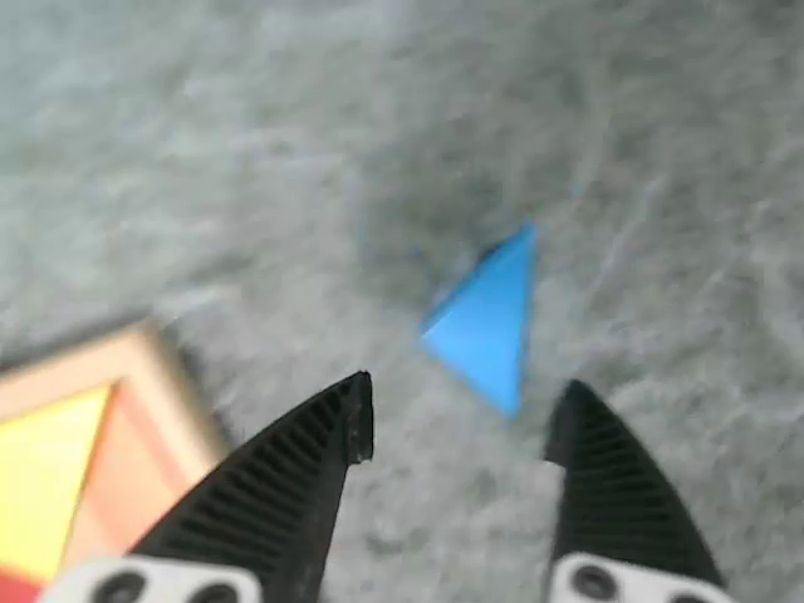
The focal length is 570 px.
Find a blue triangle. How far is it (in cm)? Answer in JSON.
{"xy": [475, 329], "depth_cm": 13.1}
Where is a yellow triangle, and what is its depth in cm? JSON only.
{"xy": [45, 445], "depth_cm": 15.5}
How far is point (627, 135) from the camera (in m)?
0.126
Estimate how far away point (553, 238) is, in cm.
13.5
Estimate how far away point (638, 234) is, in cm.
13.4
